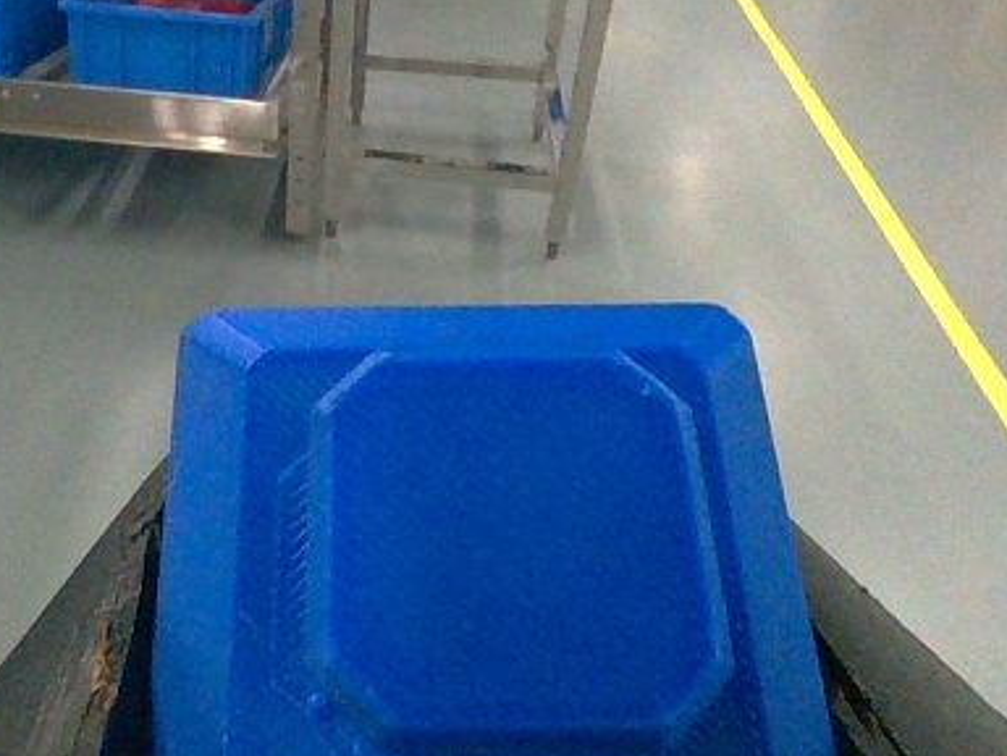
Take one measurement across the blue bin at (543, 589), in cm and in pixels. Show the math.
Actual size ≈ 4.3 cm
Edges: (161, 589), (801, 589)
Apparent size = 801 - 161 = 640 px
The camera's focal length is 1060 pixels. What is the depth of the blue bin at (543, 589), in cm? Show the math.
Depth = focal length * actual size / apparent size = 1060 * 4.3 / 640 = 7.1 cm
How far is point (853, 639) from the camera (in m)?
0.069
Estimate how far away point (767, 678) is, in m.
0.069
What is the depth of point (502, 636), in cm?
6.5
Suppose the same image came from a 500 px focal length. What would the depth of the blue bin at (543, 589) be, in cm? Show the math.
Depth = focal length * actual size / apparent size = 500 * 4.3 / 640 = 3.4 cm
